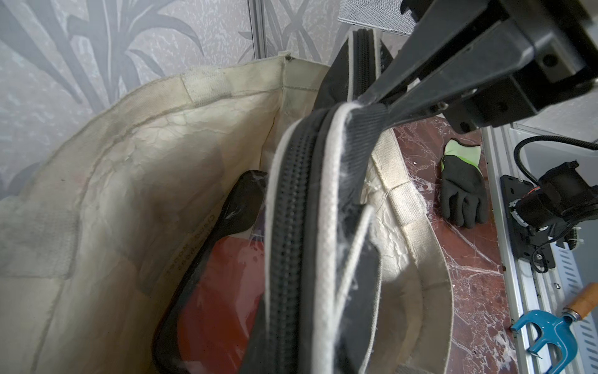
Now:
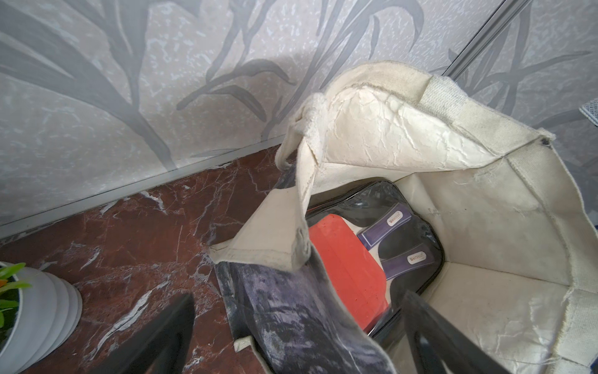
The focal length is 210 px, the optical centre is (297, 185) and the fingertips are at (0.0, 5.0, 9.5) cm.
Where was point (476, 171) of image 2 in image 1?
[281, 109]
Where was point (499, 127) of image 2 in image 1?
[259, 71]
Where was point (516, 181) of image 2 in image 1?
[303, 92]
